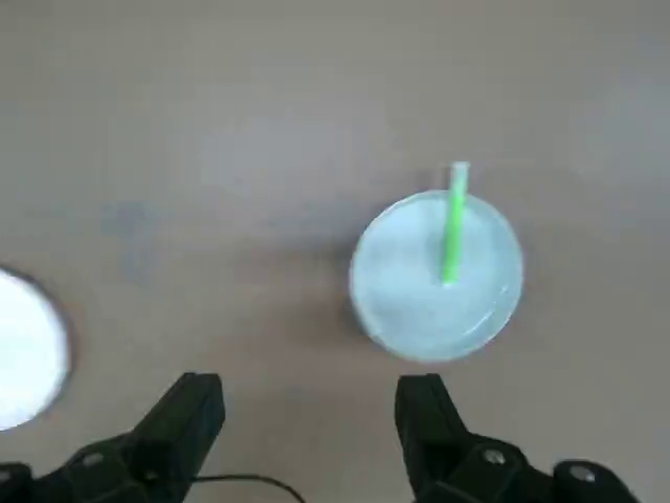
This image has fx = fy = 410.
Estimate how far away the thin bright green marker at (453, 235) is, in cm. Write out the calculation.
Physical span ≈ 13.3 cm
Edge pixels: (449, 285), (460, 161)
Span in pixels = √((460 - 449)² + (285 - 161)²) = 124 px
Distance = focal length × physical span / span in pixels = 410 × 13.3 / 124 = 44.0 cm
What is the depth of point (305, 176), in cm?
43.2
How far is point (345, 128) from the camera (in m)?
0.43
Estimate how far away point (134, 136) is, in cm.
42.1
